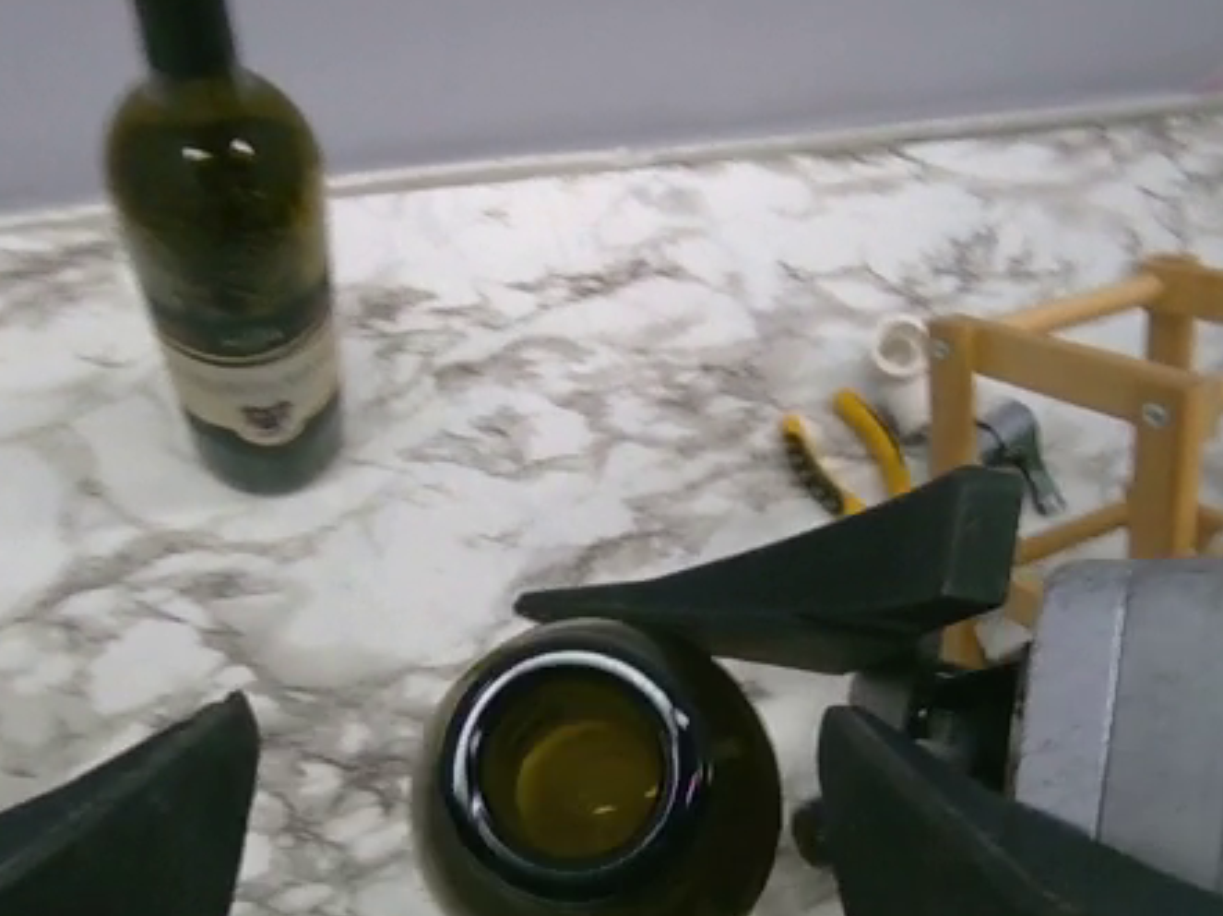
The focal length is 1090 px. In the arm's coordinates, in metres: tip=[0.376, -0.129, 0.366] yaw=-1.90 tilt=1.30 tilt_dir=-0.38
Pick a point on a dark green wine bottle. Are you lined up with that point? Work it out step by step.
Dark green wine bottle: pixel (211, 153)
Spot straight below the gripper: (493, 820)
Offset right in the picture ~ -0.092 m
Offset up in the picture ~ 0.228 m
Picture right, in the arm's axes = (cos(yaw), sin(yaw)) = (cos(-1.90), sin(-1.90)) = (-0.323, -0.946)
Picture up, in the arm's axes = (-sin(yaw), cos(yaw)) = (0.946, -0.323)
Move = offset right * picture right + offset up * picture up = -0.092 * (-0.323, -0.946) + 0.228 * (0.946, -0.323) = (0.245, 0.013) m
Target = tip + move = (0.376, -0.129) + (0.245, 0.013) = (0.621, -0.116) m
Length of the move = sqrt(0.245**2 + 0.013**2) = 0.245 m
Lined up (within 0.02 m)? 0.245 >= 0.02, so no
